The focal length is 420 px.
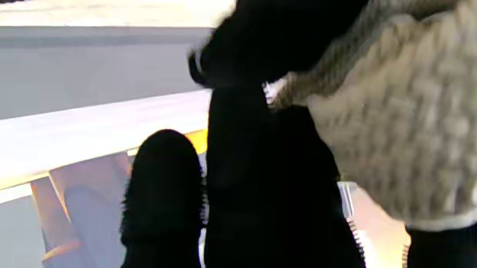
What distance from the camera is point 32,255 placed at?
15.02 inches

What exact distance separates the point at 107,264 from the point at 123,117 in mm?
153

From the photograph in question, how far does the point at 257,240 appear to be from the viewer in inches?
3.53

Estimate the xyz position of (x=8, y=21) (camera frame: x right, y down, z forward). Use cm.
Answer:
(-19.5, -9.7, 42.6)

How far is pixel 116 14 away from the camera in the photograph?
0.47m

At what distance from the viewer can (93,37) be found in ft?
1.62

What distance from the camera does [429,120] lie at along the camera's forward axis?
7.6 centimetres

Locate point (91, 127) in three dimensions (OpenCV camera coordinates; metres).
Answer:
(-0.139, -0.005, 0.454)

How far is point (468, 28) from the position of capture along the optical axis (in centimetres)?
7.2

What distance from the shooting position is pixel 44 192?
406 mm

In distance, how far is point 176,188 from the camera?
11.0cm

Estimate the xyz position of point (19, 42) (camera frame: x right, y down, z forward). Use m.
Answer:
(-0.195, -0.083, 0.444)

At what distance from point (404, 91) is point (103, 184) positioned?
1.313 ft

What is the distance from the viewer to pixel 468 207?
0.249 ft

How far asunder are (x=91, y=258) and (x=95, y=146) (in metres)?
0.11
